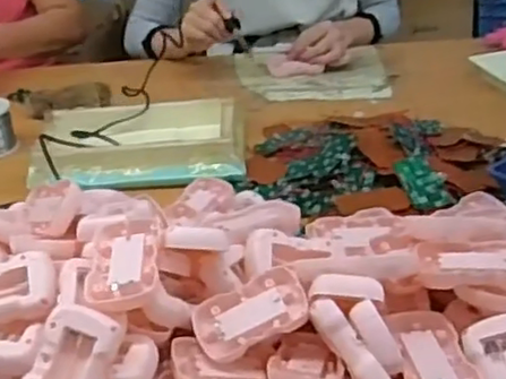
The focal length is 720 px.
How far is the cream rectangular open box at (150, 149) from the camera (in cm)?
90.9
